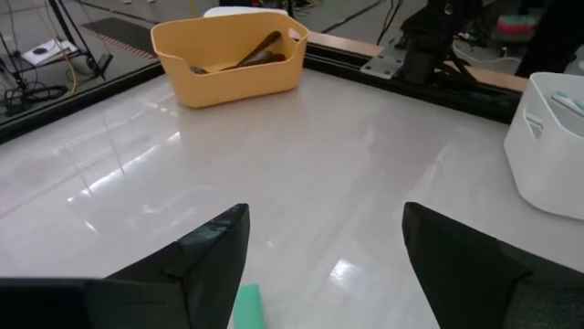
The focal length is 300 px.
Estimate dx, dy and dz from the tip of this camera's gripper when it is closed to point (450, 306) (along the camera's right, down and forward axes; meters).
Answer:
(0.031, 0.018, -0.032)

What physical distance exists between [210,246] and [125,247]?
20.9 cm

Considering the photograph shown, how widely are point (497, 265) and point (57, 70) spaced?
3.196 m

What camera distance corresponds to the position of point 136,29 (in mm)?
3178

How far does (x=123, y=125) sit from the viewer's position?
1.249ft

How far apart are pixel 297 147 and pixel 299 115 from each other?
0.235 feet

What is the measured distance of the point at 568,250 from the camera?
238mm

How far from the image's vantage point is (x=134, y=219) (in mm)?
262

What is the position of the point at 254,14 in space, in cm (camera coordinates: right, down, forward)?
(-6.5, -24.8, 47.6)

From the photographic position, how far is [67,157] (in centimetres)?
33.1

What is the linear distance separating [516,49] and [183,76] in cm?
349.8

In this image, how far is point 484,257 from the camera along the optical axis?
0.213ft

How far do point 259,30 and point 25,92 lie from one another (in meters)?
2.541

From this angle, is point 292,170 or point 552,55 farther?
point 552,55

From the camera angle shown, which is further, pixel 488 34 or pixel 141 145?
pixel 488 34

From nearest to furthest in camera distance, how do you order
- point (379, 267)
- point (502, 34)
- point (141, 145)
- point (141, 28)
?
1. point (379, 267)
2. point (141, 145)
3. point (502, 34)
4. point (141, 28)

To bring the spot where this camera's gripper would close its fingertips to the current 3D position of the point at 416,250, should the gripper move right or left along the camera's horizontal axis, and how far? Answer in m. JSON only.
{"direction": "right", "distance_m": 0.029}

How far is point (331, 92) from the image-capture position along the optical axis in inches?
17.62

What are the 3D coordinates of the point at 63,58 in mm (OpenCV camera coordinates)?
(-1877, -886, 2375)

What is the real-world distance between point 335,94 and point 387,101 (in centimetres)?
7.7

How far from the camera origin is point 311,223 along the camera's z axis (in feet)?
0.851

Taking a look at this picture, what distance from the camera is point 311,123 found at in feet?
1.256

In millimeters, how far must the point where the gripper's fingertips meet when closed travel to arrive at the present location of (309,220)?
154

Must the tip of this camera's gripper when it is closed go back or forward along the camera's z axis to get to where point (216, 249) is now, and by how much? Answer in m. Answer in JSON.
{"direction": "back", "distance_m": 0.035}

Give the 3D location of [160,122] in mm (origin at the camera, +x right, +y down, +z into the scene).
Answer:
(-175, -58, 384)

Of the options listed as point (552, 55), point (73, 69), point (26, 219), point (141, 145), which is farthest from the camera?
point (73, 69)

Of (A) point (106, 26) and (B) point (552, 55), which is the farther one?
(A) point (106, 26)
